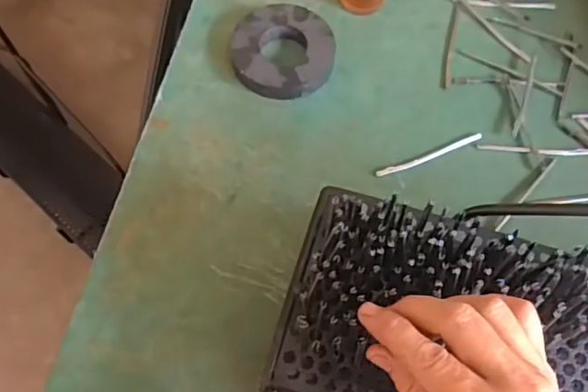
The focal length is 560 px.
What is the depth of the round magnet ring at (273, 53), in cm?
52.2
